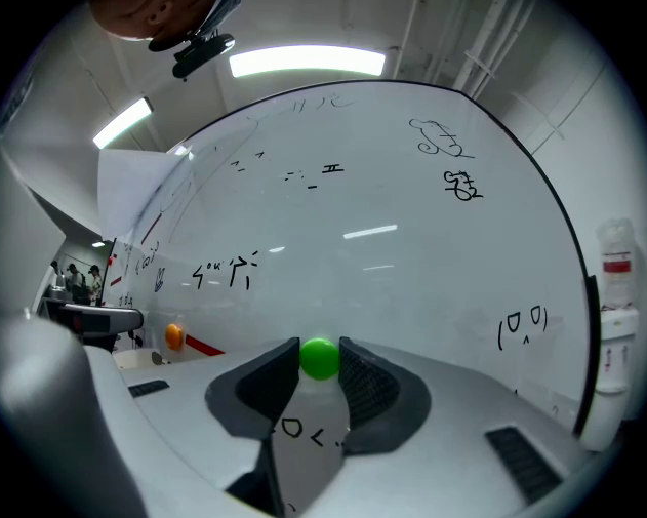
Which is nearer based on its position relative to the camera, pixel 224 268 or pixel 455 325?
pixel 455 325

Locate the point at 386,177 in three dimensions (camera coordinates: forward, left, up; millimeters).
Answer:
(146, -66, 85)

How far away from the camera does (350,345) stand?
0.308 ft

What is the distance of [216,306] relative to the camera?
0.130 m

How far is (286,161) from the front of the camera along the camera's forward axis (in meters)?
0.180

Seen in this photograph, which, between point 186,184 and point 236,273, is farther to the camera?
point 186,184

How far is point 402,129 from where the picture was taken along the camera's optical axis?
0.567ft

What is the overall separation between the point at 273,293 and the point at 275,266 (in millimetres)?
24

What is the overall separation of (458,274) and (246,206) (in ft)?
0.732

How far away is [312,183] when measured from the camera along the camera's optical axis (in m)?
0.159

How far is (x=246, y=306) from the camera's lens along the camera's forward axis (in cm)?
12.5

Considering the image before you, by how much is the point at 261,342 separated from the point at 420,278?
138mm

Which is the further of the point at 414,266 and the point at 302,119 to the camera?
the point at 302,119

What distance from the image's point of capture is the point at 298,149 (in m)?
0.186

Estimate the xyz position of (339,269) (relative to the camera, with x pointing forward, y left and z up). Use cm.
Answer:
(12.3, -1.3, -0.8)

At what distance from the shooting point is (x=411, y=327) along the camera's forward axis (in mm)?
99

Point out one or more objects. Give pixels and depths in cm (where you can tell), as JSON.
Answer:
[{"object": "small green magnet", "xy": [320, 359], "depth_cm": 10.1}, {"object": "orange magnet", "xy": [173, 336]}]

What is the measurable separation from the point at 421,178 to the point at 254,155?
0.231m
